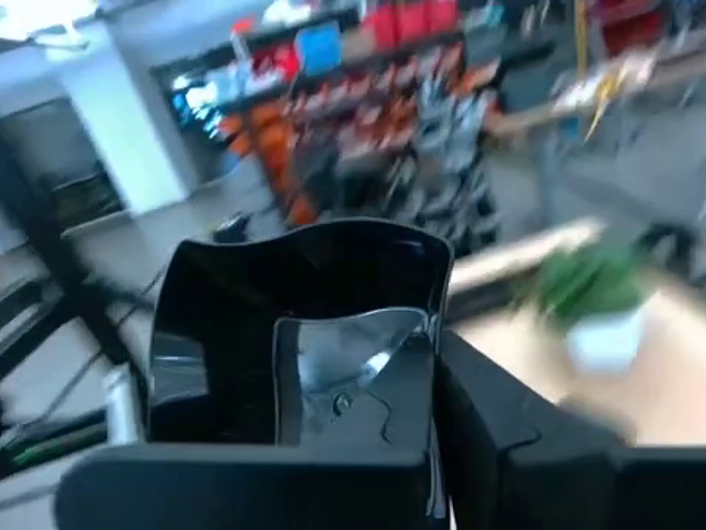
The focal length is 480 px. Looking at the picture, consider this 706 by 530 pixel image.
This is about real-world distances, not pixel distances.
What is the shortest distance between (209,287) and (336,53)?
84.04 inches

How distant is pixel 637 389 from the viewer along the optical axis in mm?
465

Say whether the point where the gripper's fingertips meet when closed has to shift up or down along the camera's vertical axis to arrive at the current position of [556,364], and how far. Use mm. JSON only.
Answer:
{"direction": "down", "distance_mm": 96}

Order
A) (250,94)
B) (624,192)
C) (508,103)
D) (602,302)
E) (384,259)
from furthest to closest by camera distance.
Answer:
(624,192) → (250,94) → (508,103) → (602,302) → (384,259)

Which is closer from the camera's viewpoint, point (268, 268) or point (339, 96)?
point (268, 268)

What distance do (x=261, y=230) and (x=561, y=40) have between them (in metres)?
2.066

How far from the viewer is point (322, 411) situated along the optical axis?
13.4cm

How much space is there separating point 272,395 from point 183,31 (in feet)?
17.787

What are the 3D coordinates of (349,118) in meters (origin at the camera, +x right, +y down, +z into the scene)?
(-0.014, -0.681, 2.227)

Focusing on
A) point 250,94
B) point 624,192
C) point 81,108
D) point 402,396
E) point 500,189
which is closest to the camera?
point 402,396

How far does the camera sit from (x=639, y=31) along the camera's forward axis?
3933 millimetres

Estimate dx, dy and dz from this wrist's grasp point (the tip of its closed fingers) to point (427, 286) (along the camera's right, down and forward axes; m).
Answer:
(0.003, -0.013, 0.021)

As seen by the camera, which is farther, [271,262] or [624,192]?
[624,192]

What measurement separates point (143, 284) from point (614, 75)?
3540 millimetres

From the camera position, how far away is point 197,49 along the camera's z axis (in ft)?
15.804

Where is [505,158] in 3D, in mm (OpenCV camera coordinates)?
(1324, -924, 4068)

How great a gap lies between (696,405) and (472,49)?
6.514ft

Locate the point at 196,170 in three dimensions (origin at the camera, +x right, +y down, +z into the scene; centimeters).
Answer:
(-172.8, -104.9, 538.2)

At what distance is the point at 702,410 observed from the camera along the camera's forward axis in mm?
418

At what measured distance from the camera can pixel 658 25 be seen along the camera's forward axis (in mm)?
3889

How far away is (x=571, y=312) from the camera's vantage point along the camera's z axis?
470mm

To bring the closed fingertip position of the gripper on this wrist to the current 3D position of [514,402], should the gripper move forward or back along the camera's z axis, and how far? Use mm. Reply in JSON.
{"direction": "back", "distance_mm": 39}

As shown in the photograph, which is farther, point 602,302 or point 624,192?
point 624,192

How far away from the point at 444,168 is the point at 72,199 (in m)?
4.921

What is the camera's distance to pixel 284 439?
0.459ft

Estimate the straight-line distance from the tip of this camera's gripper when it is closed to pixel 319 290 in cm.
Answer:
4.6

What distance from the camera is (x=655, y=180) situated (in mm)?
2916
